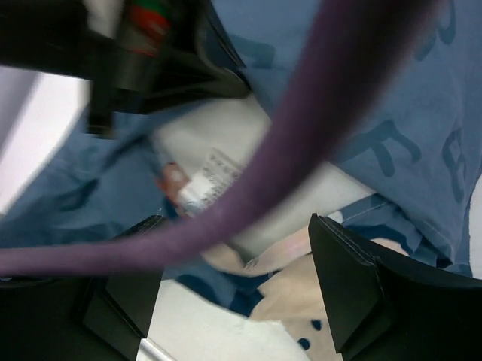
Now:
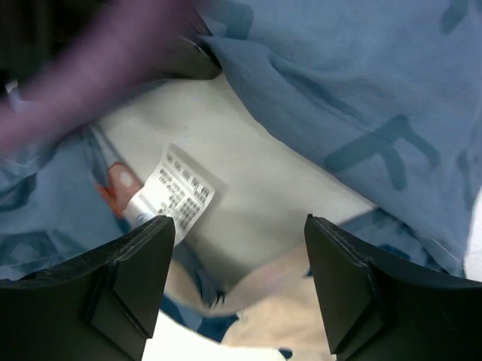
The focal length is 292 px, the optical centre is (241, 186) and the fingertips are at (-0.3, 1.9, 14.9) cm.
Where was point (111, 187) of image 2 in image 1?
[164, 182]
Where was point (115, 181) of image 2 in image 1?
[168, 177]
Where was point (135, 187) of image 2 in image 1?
[183, 181]
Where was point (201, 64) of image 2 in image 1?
[236, 87]
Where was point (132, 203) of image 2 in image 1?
[181, 193]
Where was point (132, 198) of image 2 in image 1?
[181, 190]
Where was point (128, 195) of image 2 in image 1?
[178, 187]
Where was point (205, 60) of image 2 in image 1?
[239, 84]
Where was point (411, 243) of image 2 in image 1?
[406, 225]
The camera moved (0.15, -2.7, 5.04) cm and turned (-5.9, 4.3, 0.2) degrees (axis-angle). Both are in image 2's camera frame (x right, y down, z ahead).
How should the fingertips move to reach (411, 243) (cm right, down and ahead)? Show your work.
Same point in image 1: (406, 225)
Lens distortion: small
Corrected for the turn = (406, 225) rotated by (5.9, -4.3, -0.2) degrees = (377, 193)
Disparity in y = 193 - 243 = -50 px
Pixels from centre = 193 - 186 = 7 px
Depth = (focal length * move down - pixels from centre * move ahead) / disparity = (292 * (-2.7) - 7 * 5.04) / (-50) = (-788.4 - 35.28) / (-50) = -823.68 / (-50) = 16.5 cm
Right of the camera = (x - centre x) * depth / focal length = (411 - 241) * 16.5 / 292 = 9.6 cm
Down from the camera = (y - centre y) * depth / focal length = (243 - 186) * 16.5 / 292 = 3.2 cm
From the fingertips = (right, down, depth) - fingertips = (9.6, 3.2, 16.5) - (-0.3, 1.9, 14.9) = (9.9, 1.3, 1.6) cm
Is that point where the fingertips would close? no
